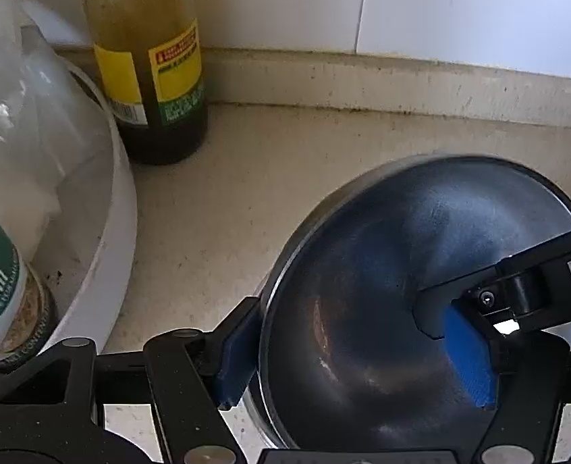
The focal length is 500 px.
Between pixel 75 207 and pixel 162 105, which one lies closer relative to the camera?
pixel 75 207

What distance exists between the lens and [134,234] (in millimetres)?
294

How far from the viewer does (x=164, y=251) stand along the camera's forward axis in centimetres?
31.2

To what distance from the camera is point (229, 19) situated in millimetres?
337

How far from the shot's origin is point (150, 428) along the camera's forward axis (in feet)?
0.817

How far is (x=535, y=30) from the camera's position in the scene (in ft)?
1.057

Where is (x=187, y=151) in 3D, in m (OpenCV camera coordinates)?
(-0.068, -0.054, 0.349)

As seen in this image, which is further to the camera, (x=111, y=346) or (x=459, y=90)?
(x=459, y=90)

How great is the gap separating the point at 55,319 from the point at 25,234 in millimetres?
48

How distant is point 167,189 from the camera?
33.8 cm

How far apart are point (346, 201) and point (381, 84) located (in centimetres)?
24.3

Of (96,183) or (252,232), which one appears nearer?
(96,183)

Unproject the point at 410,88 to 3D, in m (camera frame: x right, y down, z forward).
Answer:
(0.091, -0.106, 0.361)

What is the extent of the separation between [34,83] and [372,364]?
249mm

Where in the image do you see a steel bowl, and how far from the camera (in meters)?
(397,277), 0.150 meters

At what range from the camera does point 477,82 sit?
35.1 cm

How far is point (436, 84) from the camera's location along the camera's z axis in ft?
1.169

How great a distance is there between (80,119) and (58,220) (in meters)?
0.063

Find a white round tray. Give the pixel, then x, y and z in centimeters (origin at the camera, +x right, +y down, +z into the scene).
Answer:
[121, 209], at (-9.0, -1.1, 26.9)
